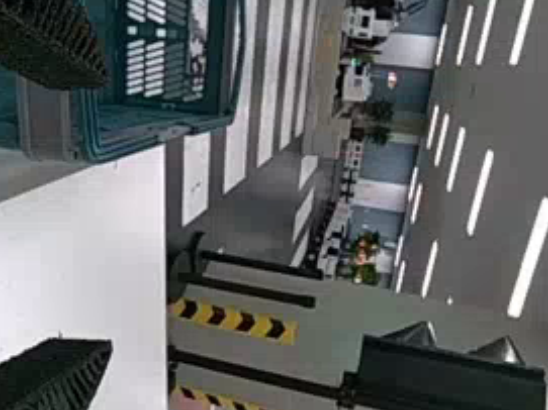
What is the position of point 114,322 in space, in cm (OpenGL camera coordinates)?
(-23.8, -17.5, -64.9)

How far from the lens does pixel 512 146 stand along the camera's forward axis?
5251 millimetres

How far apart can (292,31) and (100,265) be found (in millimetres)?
4701

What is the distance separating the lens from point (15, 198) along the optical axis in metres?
0.43

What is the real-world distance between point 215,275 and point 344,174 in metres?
12.55

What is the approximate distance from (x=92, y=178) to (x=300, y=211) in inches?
287.59

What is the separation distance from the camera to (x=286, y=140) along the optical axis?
5533 mm

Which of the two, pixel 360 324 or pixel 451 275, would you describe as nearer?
pixel 360 324

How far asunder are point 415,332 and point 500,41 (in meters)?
6.25

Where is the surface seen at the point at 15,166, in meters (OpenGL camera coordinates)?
(-0.242, 0.036, -0.409)

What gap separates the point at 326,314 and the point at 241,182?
152.9cm

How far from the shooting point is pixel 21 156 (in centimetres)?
42.4

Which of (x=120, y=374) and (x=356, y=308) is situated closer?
(x=120, y=374)

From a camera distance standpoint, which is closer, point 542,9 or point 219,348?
point 219,348

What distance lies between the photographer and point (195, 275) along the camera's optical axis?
270.0cm

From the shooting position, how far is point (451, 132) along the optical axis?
928.7cm

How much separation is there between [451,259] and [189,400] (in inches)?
221.00

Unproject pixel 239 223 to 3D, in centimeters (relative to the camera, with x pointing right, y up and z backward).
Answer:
(-31.7, -16.8, -402.8)

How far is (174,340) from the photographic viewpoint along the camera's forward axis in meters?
2.85

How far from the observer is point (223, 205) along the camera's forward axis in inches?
138.01

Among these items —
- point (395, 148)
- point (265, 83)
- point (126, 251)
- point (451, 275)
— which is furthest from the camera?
point (395, 148)

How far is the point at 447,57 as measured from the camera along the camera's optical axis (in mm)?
11806

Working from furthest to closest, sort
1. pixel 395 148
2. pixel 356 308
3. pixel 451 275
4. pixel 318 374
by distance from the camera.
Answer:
1. pixel 395 148
2. pixel 451 275
3. pixel 356 308
4. pixel 318 374
